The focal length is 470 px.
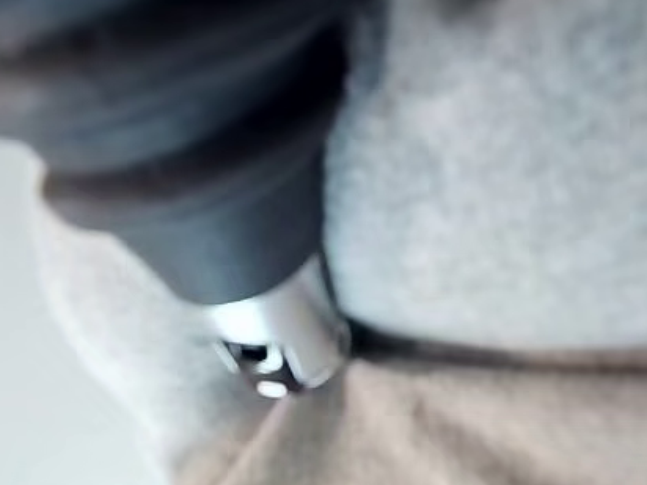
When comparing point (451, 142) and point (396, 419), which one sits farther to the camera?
point (396, 419)

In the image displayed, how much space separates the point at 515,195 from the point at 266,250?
3.6 cm

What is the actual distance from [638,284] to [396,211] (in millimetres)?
33

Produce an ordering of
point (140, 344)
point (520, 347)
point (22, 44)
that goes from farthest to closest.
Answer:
point (140, 344)
point (520, 347)
point (22, 44)

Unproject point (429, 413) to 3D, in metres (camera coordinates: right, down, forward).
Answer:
(0.018, 0.029, 0.082)

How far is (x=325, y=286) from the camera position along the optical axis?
0.084m

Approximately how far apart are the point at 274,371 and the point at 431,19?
0.065m

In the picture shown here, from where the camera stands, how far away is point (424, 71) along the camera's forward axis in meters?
0.061

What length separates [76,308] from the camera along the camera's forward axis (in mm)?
99

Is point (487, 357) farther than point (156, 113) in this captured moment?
Yes

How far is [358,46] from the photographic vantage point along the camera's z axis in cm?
6.5

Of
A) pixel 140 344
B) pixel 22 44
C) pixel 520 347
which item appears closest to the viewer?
pixel 22 44

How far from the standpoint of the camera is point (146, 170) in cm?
6.0

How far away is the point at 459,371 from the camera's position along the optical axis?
81 mm

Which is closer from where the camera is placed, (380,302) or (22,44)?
(22,44)

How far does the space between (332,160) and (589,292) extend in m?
0.040

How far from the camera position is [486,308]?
2.86 inches

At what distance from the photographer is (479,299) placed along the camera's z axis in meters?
0.072

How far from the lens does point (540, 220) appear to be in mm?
62

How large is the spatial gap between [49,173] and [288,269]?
37 mm

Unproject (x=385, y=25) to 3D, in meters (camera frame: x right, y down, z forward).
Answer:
(0.008, -0.029, 0.063)

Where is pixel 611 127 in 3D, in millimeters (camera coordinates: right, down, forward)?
(33, -13, 55)

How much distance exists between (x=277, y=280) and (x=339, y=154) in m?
0.022
